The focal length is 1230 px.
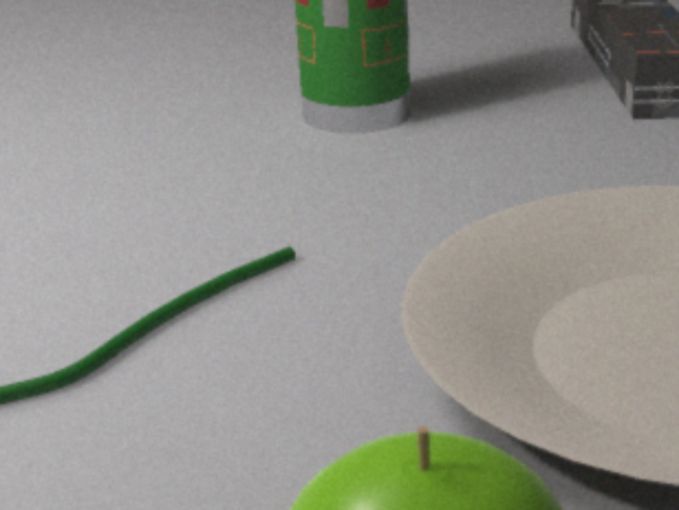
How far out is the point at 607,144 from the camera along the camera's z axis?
2.093 feet

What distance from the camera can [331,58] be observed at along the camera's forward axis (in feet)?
2.139

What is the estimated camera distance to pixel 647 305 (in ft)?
1.538

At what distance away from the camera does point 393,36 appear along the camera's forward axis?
0.653 m

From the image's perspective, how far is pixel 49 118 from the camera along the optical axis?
0.709 meters

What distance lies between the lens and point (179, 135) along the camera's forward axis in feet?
2.213
